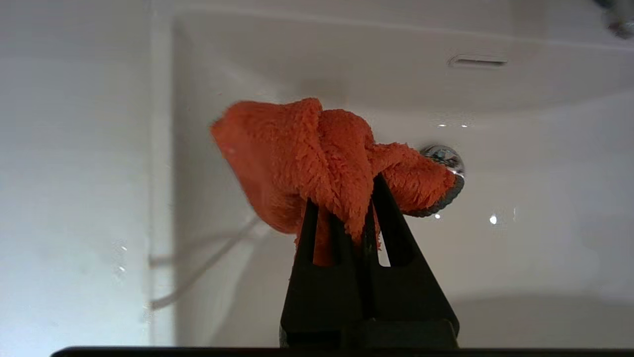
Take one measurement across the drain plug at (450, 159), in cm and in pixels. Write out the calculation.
Physical size ≈ 5.7 cm
Opposite edges: (427, 146), (464, 167)
Size in pixels = √((464 - 427)² + (167 - 146)²) = 43 px
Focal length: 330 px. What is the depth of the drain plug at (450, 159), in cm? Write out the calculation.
Distance = focal length × physical size / size in pixels = 330 × 5.7 / 43 = 43.7 cm
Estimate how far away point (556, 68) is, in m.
0.384
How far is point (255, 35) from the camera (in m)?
0.295
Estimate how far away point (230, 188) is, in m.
0.316
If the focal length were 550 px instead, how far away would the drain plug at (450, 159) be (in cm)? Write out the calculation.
Distance = focal length × physical size / size in pixels = 550 × 5.7 / 43 = 72.9 cm
